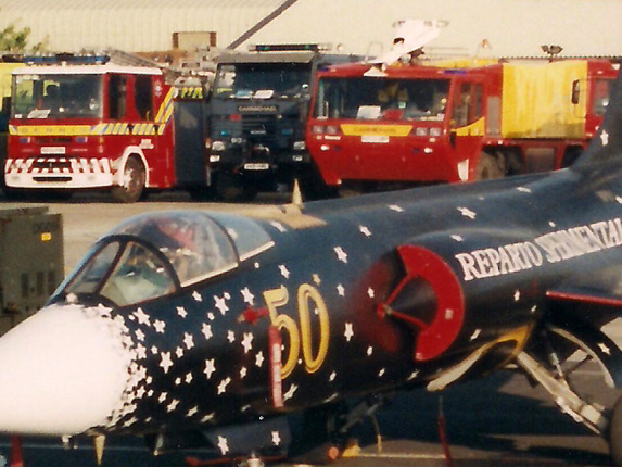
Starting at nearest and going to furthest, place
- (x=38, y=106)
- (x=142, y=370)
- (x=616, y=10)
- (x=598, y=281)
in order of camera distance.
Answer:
(x=142, y=370)
(x=598, y=281)
(x=38, y=106)
(x=616, y=10)

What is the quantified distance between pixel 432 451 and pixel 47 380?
17.0 feet

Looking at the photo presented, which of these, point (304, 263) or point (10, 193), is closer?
point (304, 263)

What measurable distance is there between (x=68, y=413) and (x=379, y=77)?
2636cm

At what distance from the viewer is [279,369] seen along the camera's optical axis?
446 inches

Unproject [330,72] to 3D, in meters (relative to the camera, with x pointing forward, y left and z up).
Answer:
(36.14, -0.42, 3.45)

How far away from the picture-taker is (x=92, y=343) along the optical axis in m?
10.3

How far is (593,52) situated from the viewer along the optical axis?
65470mm

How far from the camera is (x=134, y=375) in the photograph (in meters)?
10.4

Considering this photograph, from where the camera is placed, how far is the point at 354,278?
39.9ft

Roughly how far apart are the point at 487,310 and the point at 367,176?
23.4 m

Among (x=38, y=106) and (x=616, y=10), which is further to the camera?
(x=616, y=10)

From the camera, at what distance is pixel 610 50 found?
6544 cm

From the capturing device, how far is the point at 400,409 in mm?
16334

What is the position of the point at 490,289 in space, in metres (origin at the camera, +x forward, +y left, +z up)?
(12.56, -1.35, -0.42)

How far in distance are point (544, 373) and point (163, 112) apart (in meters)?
26.8

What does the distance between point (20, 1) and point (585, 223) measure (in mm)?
65691

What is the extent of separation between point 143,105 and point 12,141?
3.07 meters

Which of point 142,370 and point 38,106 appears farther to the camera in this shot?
point 38,106

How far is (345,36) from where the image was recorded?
231ft

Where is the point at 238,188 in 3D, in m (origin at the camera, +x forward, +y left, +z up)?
(40.49, 1.74, 1.08)

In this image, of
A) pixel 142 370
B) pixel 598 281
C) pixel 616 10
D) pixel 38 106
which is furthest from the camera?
pixel 616 10

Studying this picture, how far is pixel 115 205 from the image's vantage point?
38.7 meters
